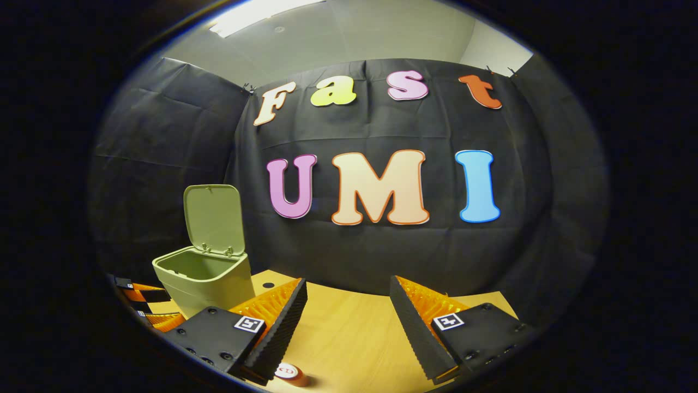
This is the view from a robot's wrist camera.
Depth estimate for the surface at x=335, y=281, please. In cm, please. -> 65.3 cm.
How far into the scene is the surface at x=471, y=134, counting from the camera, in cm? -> 46.5 cm.
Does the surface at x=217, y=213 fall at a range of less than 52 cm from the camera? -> Yes.
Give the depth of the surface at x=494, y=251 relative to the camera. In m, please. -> 0.429 m.
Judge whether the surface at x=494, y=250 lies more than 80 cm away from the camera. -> No.
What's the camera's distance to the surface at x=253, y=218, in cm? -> 78.0 cm.
